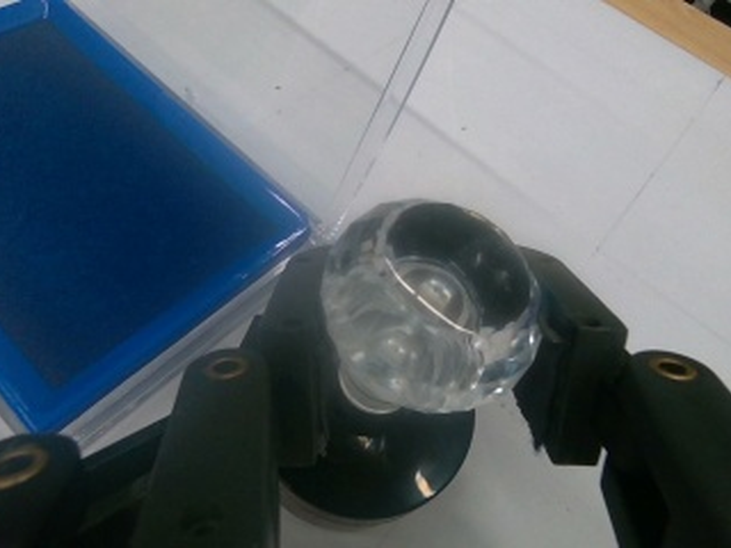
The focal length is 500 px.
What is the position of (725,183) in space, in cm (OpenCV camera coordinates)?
(15.3, -3.8, 20.5)

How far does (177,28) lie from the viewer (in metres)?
0.200

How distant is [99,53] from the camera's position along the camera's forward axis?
0.164 m

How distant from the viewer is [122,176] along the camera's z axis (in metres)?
0.143

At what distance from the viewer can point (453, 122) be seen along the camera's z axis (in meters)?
0.197

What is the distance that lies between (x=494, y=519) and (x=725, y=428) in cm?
8.3

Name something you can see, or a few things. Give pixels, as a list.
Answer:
- stamp (426, 307)

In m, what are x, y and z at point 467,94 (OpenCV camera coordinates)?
(0.043, -0.075, 0.207)

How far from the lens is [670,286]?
0.565 ft

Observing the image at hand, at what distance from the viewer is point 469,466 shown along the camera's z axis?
13.1cm

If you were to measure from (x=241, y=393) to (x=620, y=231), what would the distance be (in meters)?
0.164

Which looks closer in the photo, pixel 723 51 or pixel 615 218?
pixel 615 218

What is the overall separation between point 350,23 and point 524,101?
3.29 inches

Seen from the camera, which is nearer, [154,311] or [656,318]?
[154,311]

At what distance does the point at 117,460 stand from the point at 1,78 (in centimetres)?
14.8

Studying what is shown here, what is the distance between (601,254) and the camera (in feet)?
0.572

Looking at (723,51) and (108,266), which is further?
(723,51)

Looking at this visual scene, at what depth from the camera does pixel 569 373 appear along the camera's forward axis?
74 mm
